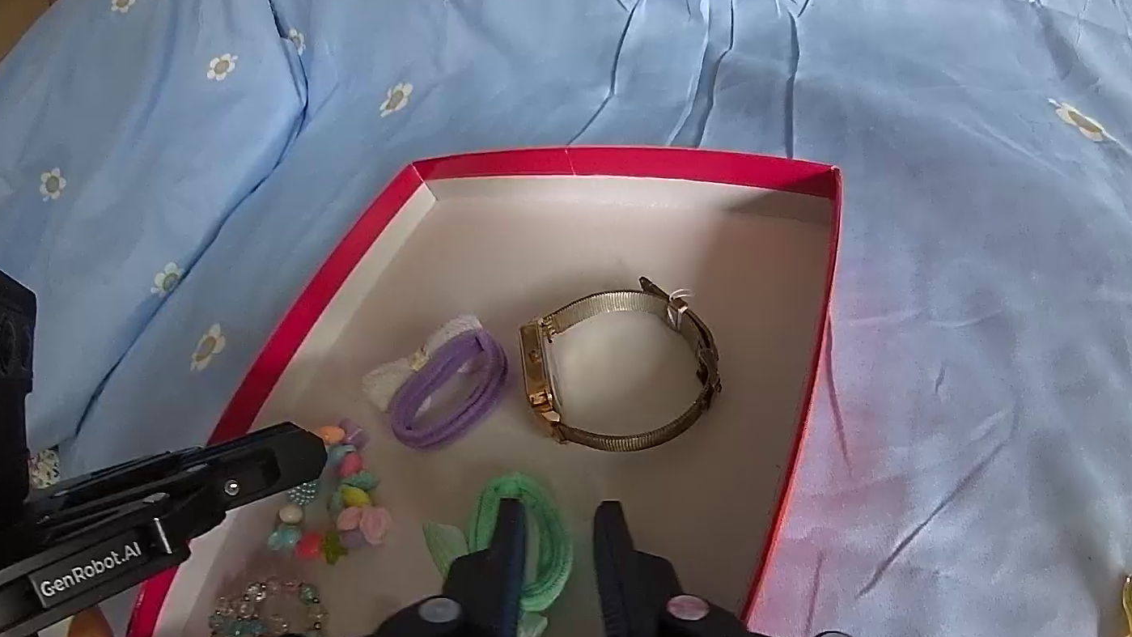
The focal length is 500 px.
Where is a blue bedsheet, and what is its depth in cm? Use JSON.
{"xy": [748, 25], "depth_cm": 26.6}
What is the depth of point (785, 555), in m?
0.11
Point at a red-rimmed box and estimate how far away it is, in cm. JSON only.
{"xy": [500, 237], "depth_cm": 22.1}
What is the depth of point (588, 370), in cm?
16.6
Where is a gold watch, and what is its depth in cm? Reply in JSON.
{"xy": [536, 336], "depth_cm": 15.5}
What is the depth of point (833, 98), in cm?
19.5
